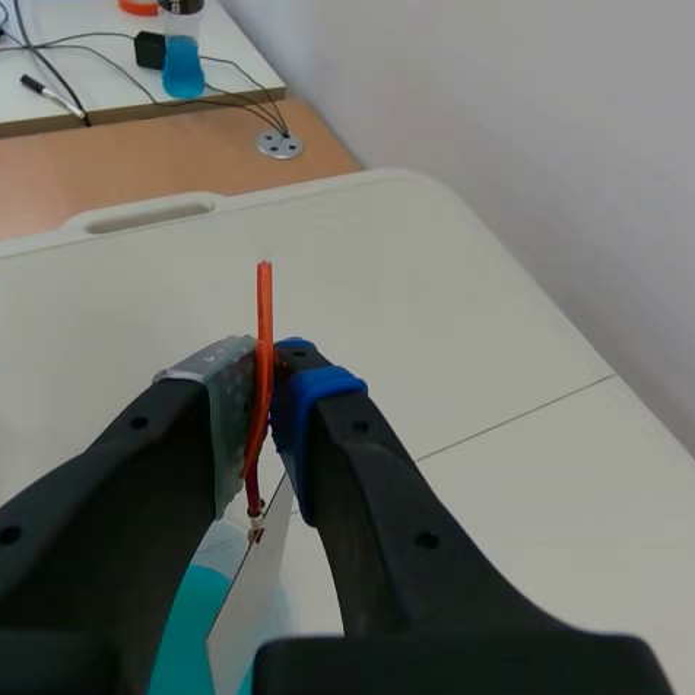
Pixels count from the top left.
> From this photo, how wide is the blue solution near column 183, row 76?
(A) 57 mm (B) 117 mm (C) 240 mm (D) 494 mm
A
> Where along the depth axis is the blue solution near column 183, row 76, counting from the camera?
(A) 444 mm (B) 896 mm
B
